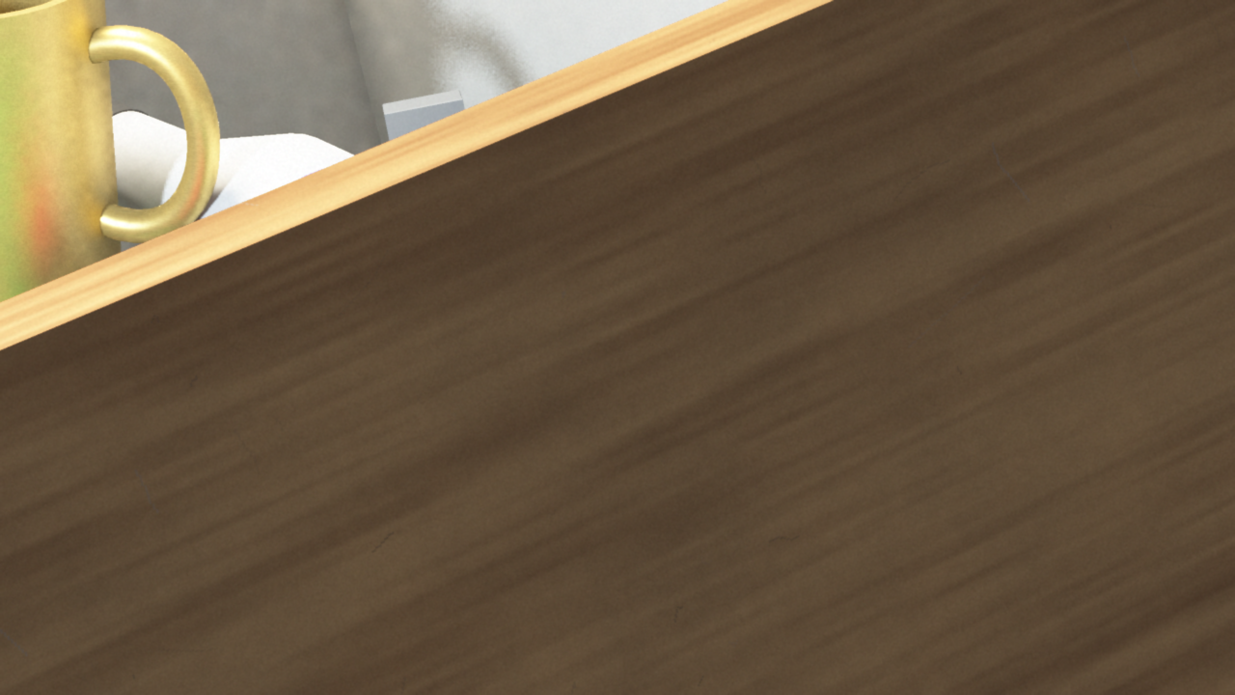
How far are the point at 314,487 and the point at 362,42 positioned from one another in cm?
68.1

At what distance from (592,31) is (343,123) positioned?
13.2 cm

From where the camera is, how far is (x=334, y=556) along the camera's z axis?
0.755 metres

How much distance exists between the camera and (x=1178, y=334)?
0.842m

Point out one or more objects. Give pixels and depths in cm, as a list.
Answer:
- mug (76,140): 121.9 cm

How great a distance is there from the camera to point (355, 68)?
4.668ft

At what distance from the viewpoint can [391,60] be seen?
141.0 centimetres

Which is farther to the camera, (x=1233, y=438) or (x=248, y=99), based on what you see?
(x=248, y=99)

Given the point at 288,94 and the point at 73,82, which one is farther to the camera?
the point at 288,94

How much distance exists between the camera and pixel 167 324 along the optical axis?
2.383 ft

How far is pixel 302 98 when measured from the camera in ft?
4.624

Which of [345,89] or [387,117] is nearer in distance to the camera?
[387,117]

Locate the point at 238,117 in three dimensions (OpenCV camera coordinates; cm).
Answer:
(-12.5, -7.6, 139.2)

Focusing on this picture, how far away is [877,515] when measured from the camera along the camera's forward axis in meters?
0.815

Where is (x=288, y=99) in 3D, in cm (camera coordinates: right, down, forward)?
(-11.0, -8.2, 140.5)

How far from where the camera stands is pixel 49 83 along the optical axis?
3.953 feet

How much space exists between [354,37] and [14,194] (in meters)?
0.232

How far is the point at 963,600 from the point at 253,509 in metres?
0.160
